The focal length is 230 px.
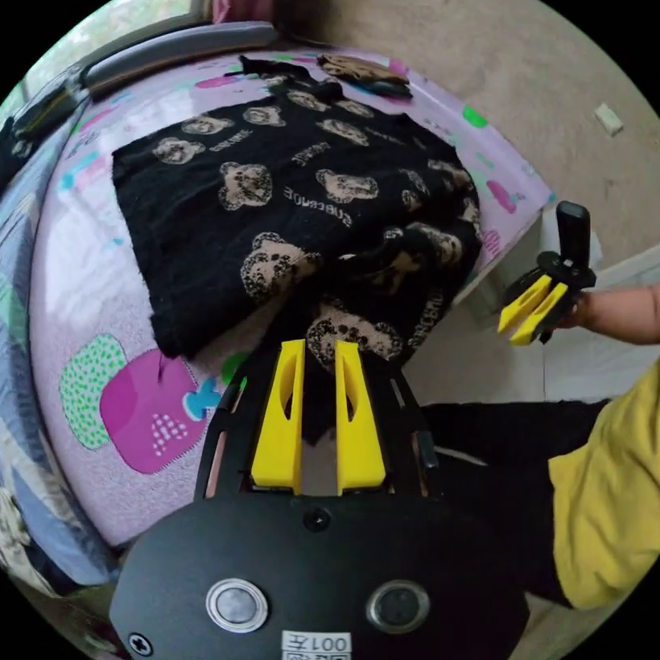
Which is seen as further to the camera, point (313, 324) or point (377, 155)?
point (377, 155)

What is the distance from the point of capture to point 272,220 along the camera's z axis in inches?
8.47

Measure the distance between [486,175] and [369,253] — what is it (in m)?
0.625

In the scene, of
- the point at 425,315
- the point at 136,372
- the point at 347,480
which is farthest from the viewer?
the point at 425,315

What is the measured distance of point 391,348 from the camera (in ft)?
0.728

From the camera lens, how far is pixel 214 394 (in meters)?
0.185

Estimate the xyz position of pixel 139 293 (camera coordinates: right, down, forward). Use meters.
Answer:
(-0.208, -0.044, 0.193)

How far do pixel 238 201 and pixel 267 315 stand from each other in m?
0.139

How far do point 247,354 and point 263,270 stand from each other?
0.077 meters

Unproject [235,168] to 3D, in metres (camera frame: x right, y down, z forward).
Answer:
(-0.121, -0.212, 0.237)

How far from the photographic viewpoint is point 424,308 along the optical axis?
0.816 feet

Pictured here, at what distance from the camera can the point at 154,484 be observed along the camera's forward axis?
0.471ft

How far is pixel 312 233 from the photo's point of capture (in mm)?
205

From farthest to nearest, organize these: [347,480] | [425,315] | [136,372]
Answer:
[425,315] > [136,372] > [347,480]

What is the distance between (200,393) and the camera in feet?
0.597

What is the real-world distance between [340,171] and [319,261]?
6.82 inches

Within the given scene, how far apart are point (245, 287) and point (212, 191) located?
14.8cm

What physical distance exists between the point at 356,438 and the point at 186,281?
198 millimetres

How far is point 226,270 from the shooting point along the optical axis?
0.184 metres

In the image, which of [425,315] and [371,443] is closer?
[371,443]

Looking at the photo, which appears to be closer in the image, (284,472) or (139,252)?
(284,472)

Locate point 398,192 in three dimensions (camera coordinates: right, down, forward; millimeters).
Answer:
(86, -175, 252)

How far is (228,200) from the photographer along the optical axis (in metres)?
0.218
